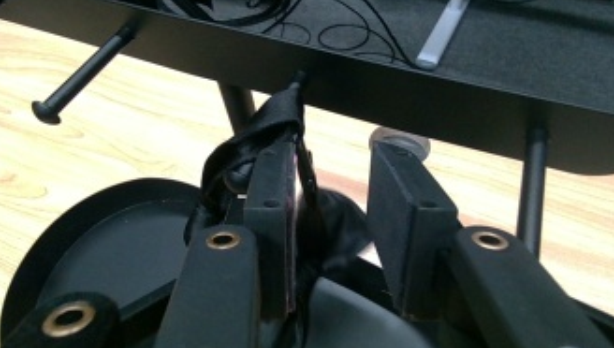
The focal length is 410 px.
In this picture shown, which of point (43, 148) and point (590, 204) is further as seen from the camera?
point (43, 148)

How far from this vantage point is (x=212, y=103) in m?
0.39

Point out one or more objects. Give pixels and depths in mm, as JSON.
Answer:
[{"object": "rack", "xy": [427, 98], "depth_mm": 109}, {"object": "tray", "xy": [90, 255], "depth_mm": 295}]

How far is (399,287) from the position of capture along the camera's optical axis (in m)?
0.08

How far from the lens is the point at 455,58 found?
54.10 inches

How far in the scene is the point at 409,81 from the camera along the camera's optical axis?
0.11 m

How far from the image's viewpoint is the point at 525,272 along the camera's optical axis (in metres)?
0.06

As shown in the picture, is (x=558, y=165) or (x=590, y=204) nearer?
(x=558, y=165)

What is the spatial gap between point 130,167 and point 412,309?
31.7 centimetres

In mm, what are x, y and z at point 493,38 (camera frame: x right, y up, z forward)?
(652, 476, 1421)

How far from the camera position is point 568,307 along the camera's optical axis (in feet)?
0.18

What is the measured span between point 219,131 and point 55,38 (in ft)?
0.92

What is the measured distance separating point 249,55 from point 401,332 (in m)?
0.20

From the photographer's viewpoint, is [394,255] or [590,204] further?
[590,204]

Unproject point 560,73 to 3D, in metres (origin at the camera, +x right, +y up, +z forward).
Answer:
(0.809, 0.320, 1.299)

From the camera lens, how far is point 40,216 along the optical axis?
1.058 feet

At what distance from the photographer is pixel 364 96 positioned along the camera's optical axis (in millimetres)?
118

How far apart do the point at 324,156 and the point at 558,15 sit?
155.2 centimetres
